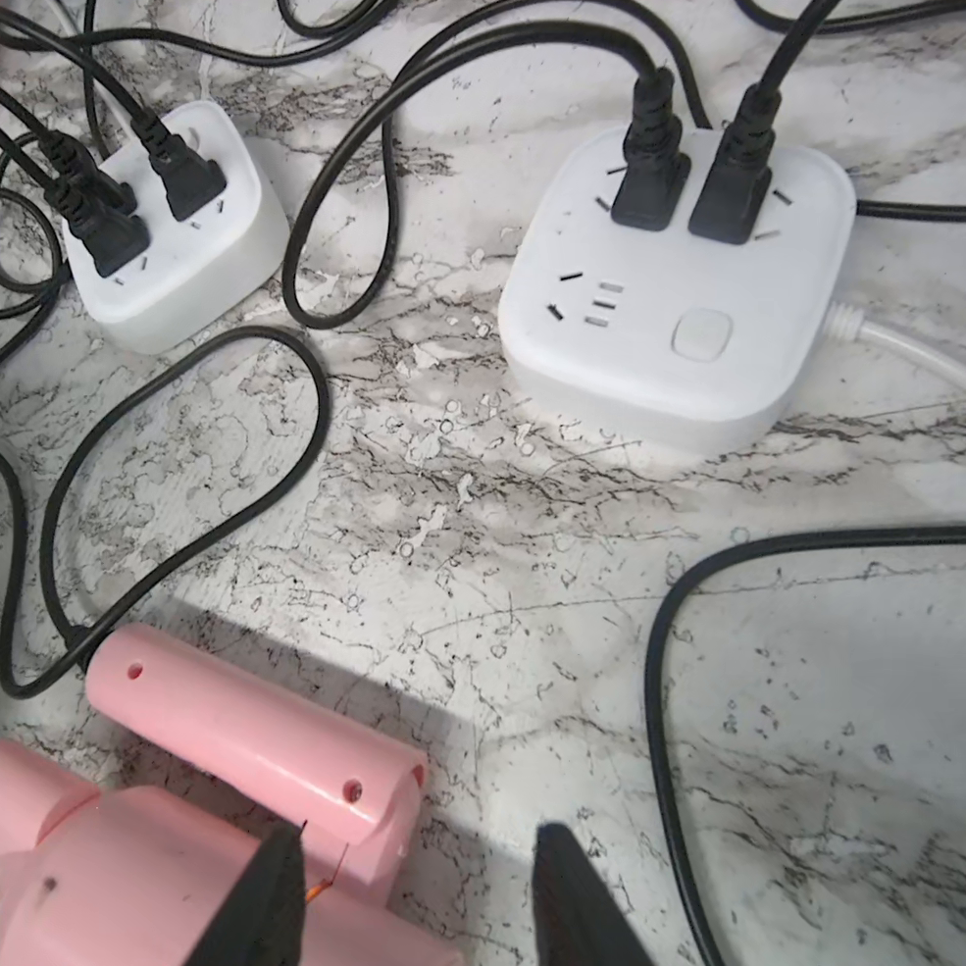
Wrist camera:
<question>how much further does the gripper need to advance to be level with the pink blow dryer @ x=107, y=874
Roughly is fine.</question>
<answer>56mm</answer>
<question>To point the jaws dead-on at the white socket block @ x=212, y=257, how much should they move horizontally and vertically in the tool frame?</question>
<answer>left by 92mm / up by 47mm</answer>
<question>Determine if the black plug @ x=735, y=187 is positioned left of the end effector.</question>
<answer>no</answer>
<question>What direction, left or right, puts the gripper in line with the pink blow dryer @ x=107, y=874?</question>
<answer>left</answer>
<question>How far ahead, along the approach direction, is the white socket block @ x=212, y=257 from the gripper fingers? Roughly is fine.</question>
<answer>233mm</answer>
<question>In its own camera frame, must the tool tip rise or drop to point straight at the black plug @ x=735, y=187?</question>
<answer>up</answer>
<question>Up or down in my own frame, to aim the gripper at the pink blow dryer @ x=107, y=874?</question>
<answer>down</answer>
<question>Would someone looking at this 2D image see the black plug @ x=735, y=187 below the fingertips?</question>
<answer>no</answer>
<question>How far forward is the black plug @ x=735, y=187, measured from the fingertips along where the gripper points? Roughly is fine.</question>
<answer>155mm</answer>
